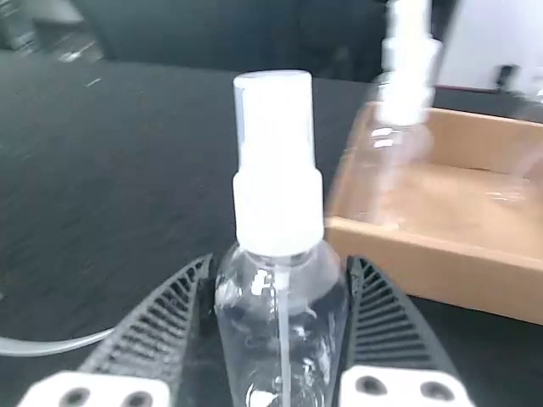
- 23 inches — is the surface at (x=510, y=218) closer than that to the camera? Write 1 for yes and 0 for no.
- 1
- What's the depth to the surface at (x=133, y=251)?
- About 11 inches.
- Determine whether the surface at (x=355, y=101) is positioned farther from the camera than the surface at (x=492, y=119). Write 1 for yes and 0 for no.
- 1
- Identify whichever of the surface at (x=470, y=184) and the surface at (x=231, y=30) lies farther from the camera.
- The surface at (x=231, y=30) lies farther out.
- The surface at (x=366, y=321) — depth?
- Somewhere near 4 inches.
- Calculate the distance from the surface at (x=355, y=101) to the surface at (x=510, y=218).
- 8 inches or so.
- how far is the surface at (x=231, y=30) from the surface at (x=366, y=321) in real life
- Somewhere around 32 inches.
